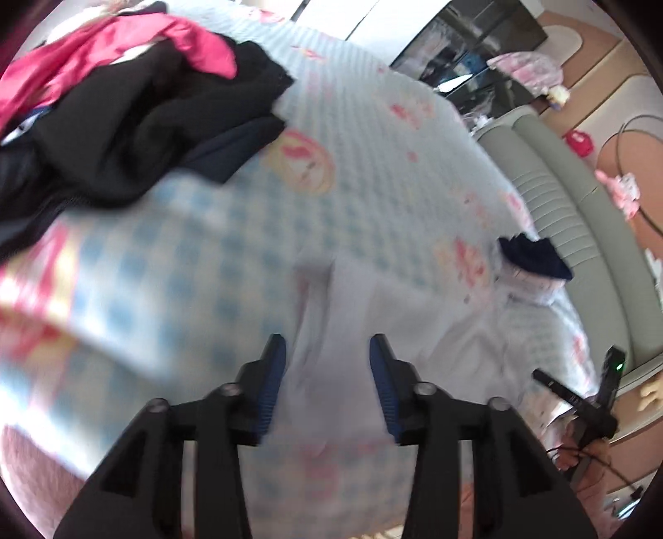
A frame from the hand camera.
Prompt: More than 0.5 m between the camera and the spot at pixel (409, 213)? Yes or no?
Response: no

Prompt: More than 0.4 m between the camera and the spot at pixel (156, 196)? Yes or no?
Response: no

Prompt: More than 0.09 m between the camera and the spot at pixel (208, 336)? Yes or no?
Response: yes

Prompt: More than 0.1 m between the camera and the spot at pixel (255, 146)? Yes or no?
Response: yes

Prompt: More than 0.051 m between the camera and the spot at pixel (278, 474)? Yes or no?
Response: yes

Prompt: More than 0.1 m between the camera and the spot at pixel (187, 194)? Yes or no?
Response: yes

